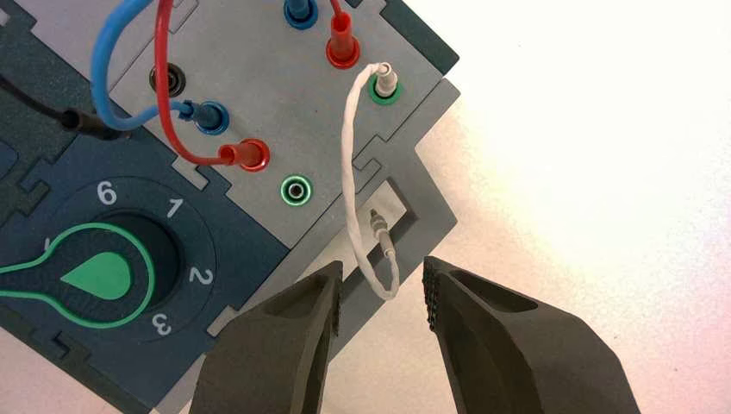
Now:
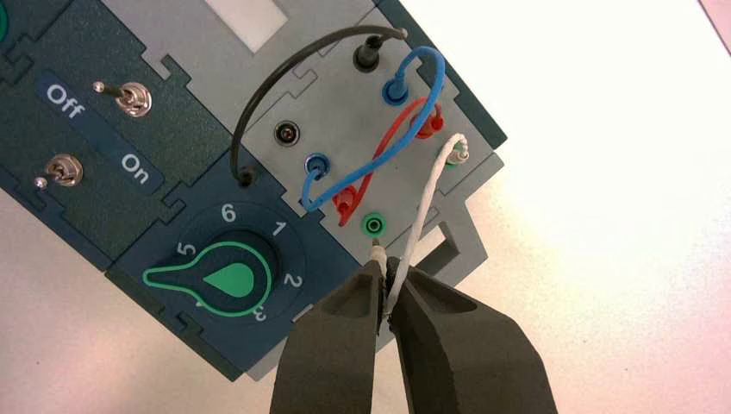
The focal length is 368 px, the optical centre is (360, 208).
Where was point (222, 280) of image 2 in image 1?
[87, 278]
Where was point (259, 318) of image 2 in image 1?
[163, 332]
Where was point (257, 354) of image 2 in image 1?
[166, 383]
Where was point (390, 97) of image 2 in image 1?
[294, 17]
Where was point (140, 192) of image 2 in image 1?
out of view
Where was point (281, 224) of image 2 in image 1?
[177, 202]
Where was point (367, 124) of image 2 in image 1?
[271, 57]
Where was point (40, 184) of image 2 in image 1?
out of view
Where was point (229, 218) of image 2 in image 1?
[108, 200]
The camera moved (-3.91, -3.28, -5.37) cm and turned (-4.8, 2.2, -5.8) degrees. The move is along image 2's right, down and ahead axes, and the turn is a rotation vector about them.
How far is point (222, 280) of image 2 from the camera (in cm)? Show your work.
Same point in image 1: (87, 278)
Lens distortion: small
Without the rotation = (87, 278) rotated by (4.8, -2.2, 5.8) degrees = (63, 219)
Shift in x = 63 - 222 = -159 px
Pixels from centre = 63 - 360 = -297 px
Depth = (focal length * move right - pixels from centre * move ahead) / shift = (368 * (-3.91) - (-297) * (-5.37)) / (-159) = (-1438.88 - 1594.89) / (-159) = -3033.77 / (-159) = 19.1 cm
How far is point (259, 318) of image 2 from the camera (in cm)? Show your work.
Same point in image 1: (163, 332)
Lens distortion: small
Without the rotation = (163, 332) rotated by (4.8, -2.2, 5.8) degrees = (139, 280)
Shift in x = 139 - 259 = -120 px
Pixels from centre = 139 - 360 = -221 px
Depth = (focal length * move right - pixels from centre * move ahead) / shift = (368 * (-3.91) - (-221) * (-5.37)) / (-120) = (-1438.88 - 1186.77) / (-120) = -2625.65 / (-120) = 21.9 cm
